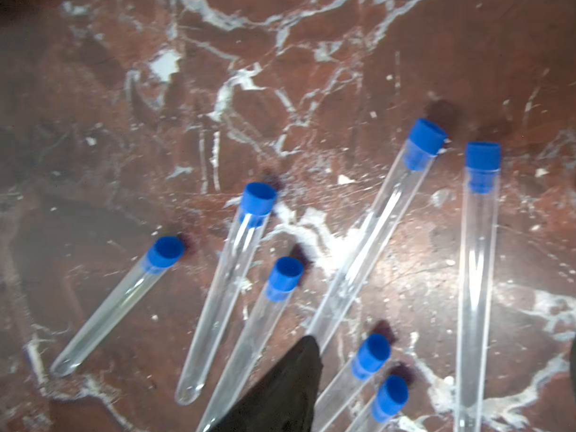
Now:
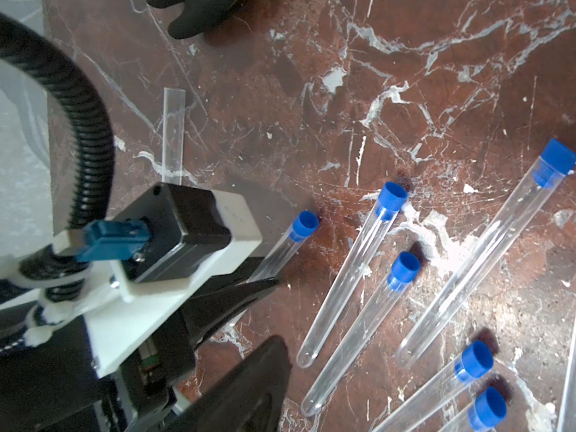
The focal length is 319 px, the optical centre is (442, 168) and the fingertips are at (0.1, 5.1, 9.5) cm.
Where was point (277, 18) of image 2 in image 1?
out of view
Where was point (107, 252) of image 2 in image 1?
out of view
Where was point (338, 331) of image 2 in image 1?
[223, 355]
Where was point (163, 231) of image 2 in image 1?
out of view
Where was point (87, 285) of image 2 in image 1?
out of view
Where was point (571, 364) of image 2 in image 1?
[461, 336]
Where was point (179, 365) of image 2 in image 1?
out of view
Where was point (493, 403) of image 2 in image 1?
[394, 391]
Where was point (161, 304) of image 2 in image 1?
out of view
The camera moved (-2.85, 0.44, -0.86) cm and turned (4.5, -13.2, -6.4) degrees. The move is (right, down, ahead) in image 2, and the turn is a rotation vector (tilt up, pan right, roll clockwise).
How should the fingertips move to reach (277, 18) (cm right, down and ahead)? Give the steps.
In image 1: out of view, so can't triangulate
Depth by eye ≈ 23.8 cm
Right of the camera ≈ -12.3 cm
Down from the camera ≈ -10.4 cm
From the fingertips = (right, down, depth) − fingertips = (-12.3, -10.4, 23.8) − (0.1, 5.1, 9.5) = (-12.4, -15.5, 14.3) cm
Would closing now pinch that exact spot? no
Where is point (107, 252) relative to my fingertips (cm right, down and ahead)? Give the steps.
In image 1: out of view, so can't triangulate
Depth by eye ≈ 12.2 cm
Right of the camera ≈ -12.8 cm
Down from the camera ≈ 3.0 cm
From the fingertips = (right, down, depth) − fingertips = (-12.8, 3.0, 12.2) − (0.1, 5.1, 9.5) = (-12.9, -2.1, 2.7) cm
Would closing now pinch that exact spot? no
